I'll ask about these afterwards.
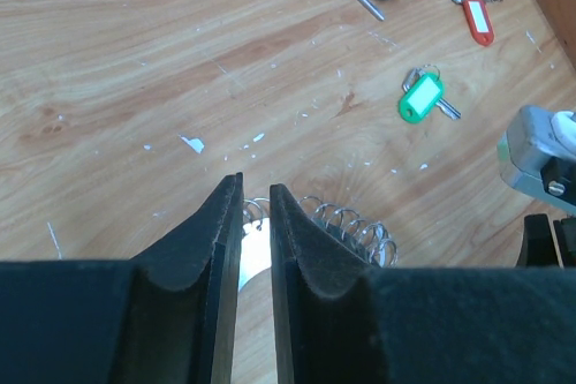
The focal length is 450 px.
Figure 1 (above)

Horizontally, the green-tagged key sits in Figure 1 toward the right.
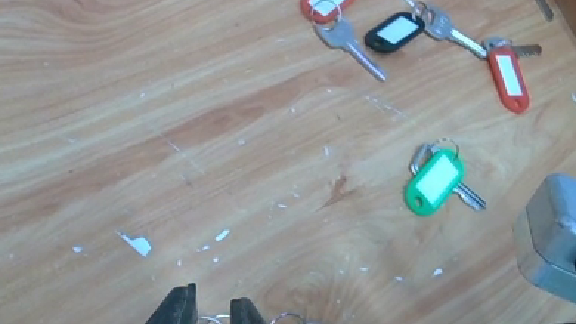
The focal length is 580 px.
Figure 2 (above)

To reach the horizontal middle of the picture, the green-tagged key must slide left.
